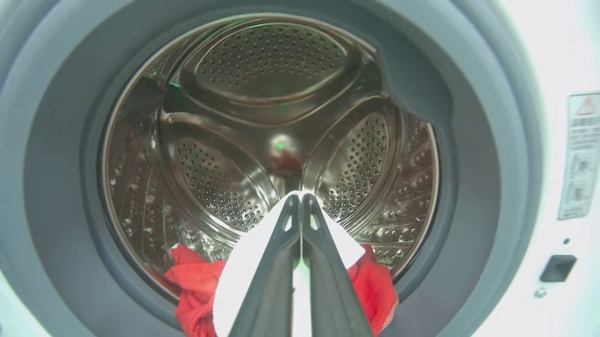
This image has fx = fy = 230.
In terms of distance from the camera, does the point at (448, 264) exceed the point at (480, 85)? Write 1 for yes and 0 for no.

1

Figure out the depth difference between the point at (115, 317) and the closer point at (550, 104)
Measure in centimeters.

6.6 cm.

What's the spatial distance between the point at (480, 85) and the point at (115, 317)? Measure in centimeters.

27.4 cm.

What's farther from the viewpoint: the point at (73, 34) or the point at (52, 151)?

The point at (52, 151).

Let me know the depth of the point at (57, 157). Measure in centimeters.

13.6 cm.

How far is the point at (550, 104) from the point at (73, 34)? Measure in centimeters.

22.3 cm.

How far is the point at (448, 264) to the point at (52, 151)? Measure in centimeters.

27.7 cm.

